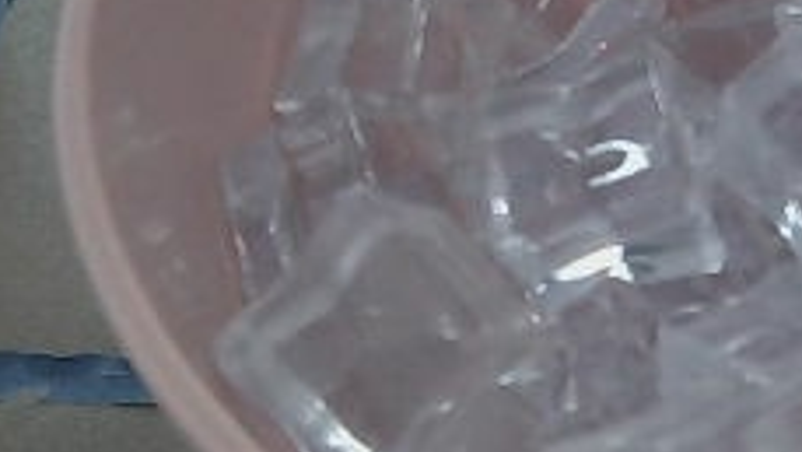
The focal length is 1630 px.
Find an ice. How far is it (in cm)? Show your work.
Position in the image: (397, 317)
Edge pixels: (282, 430), (470, 242)
Size in pixels = sqrt((470 - 282)**2 + (430 - 242)**2) = 266 px
Real size ~ 2.8 cm
Depth = focal length * real size / size in pixels = 1630 * 2.8 / 266 = 17.2 cm
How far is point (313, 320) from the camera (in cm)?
16.2
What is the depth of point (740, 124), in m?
0.19
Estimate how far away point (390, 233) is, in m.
0.17
